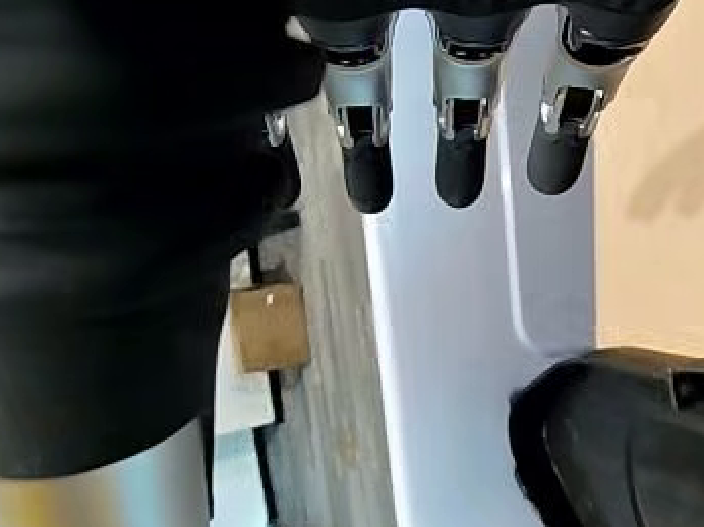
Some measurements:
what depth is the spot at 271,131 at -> ~0.087 m
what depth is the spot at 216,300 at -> ~0.071 m
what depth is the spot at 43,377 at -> ~0.059 m
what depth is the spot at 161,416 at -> ~0.070 m
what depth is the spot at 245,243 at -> ~0.069 m
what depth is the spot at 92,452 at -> ~0.067 m
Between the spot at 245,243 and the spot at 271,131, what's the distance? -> ~0.023 m
